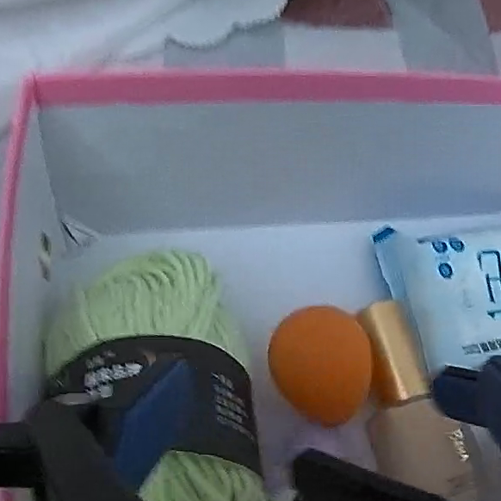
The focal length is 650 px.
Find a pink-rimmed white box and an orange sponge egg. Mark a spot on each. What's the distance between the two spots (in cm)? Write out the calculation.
Pink-rimmed white box: pixel (339, 87), depth ≈ 23.3 cm
Orange sponge egg: pixel (317, 366), depth ≈ 24.8 cm
Gap across the image ≈ 10.6 cm
Depth gap = 24.8 - 23.3 = 1.5 cm
Total distance = sqrt(gap across the image^2 + depth gap^2) = sqrt(10.6^2 + 1.5^2) = 10.7 cm
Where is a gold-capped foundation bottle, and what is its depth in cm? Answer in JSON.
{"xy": [399, 366], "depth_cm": 26.6}
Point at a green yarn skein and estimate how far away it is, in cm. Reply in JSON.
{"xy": [157, 306], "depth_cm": 20.9}
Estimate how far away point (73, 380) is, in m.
0.193
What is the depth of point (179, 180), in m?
0.265
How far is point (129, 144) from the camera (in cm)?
23.8
